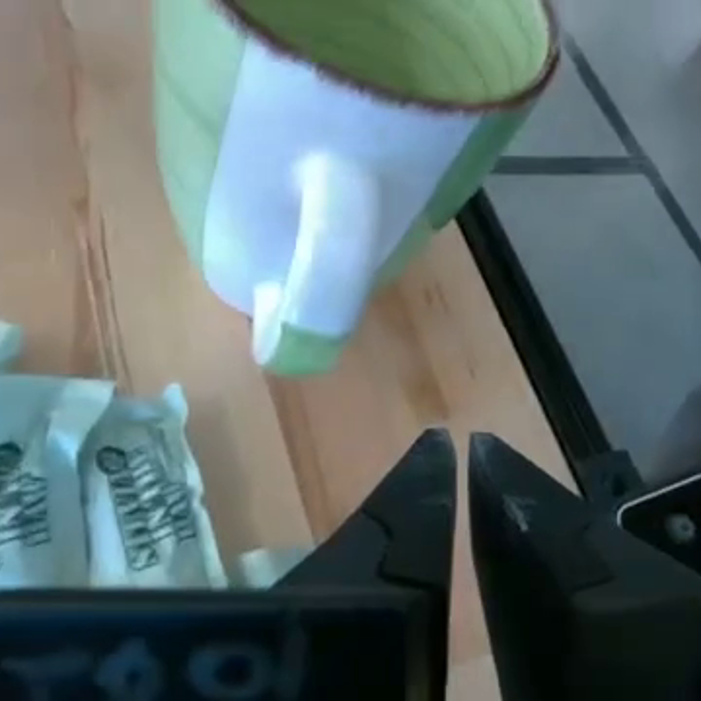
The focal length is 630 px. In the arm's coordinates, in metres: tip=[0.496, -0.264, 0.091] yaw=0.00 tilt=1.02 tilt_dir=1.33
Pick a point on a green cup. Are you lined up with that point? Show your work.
Green cup: at (341, 106)
Spot straight below the gripper: (343, 586)
Gap right in the picture ≈ -0.034 m
Gap up in the picture ≈ 0.053 m
Picture right, in the arm's axes = (cos(yaw), sin(yaw)) = (cos(0.00), sin(0.00)) = (1.000, 0.000)
Picture up, in the arm's axes = (-sin(yaw), cos(yaw)) = (0.000, 1.000)
Move = gap right · picture right + gap up · picture up = -0.034 · (1.000, 0.000) + 0.053 · (0.000, 1.000) = (-0.034, 0.053) m
Goal = tip + move = (0.496, -0.264) + (-0.034, 0.053) = (0.462, -0.211) m
Length of the move = √((-0.034)² + 0.053²) = 0.063 m
Lined up (within 0.02 m)? 0.063 ≥ 0.02, so no
